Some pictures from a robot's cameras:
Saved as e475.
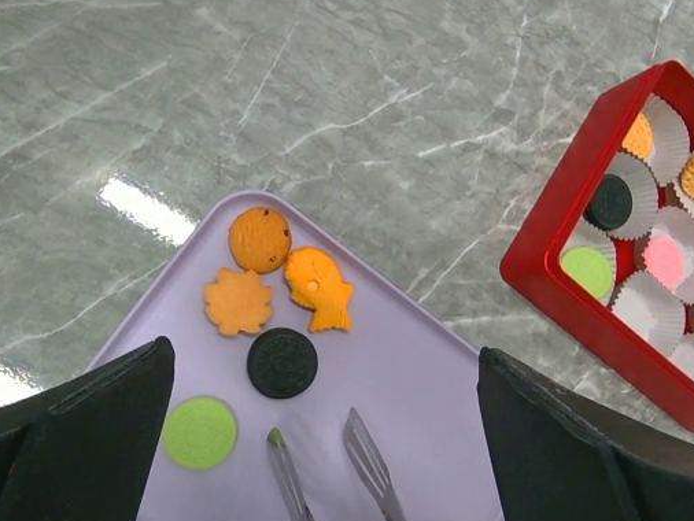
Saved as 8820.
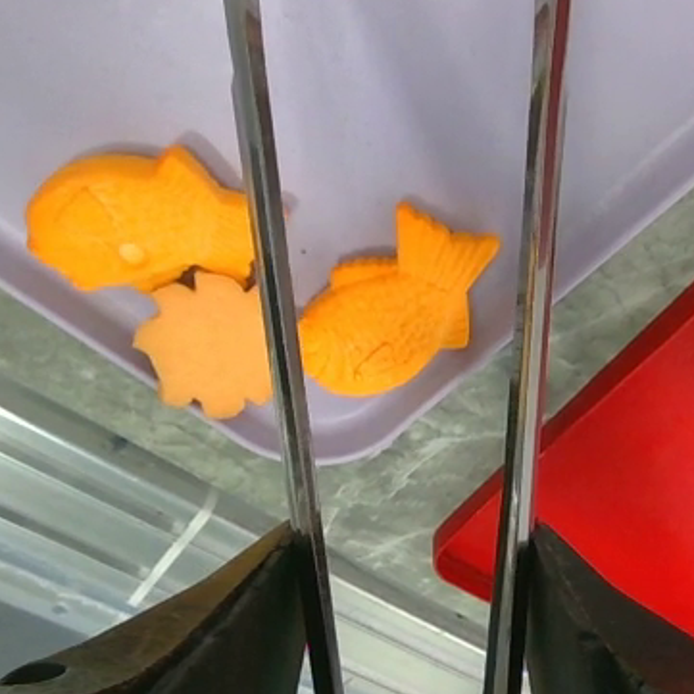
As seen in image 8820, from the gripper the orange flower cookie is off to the left.
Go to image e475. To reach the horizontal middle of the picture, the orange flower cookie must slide right.
